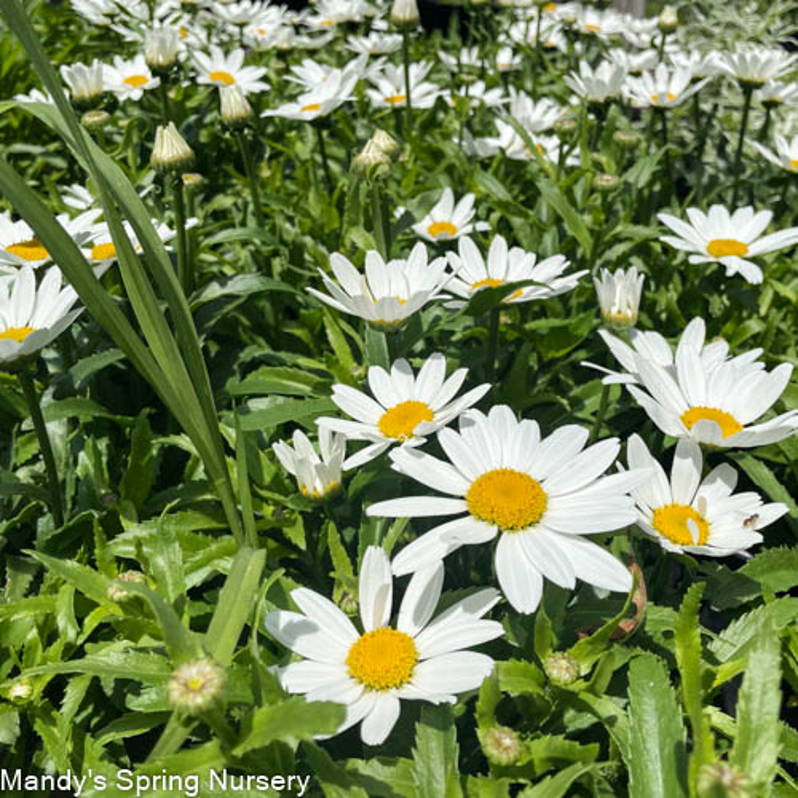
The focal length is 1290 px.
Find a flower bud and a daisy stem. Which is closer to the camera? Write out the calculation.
Flower bud: at (197, 685), depth ≈ 30.8 cm
Daisy stem: at (43, 444), depth ≈ 43.5 cm
Depths: 30.8 < 43.5
Closer: flower bud
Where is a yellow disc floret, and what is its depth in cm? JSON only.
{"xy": [506, 498], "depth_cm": 37.5}
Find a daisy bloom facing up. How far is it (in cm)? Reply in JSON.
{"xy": [517, 505], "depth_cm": 37.2}
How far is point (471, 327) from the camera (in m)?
0.548
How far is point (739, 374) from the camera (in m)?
0.425
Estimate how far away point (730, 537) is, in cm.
39.1
